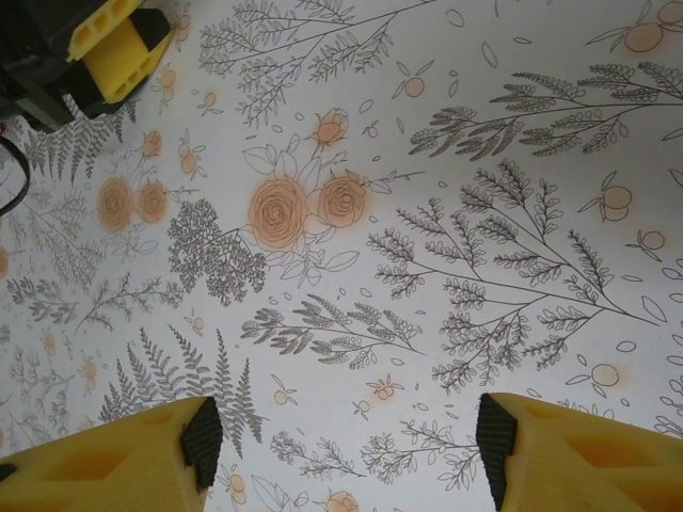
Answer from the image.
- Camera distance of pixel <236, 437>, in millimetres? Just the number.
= 251
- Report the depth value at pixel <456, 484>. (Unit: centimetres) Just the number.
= 19.0
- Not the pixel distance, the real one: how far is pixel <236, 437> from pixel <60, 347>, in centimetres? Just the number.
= 19.2
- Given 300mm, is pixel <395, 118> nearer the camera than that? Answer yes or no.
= yes
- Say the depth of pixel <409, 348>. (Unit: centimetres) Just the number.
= 20.0
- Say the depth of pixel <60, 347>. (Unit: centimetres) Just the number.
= 33.8
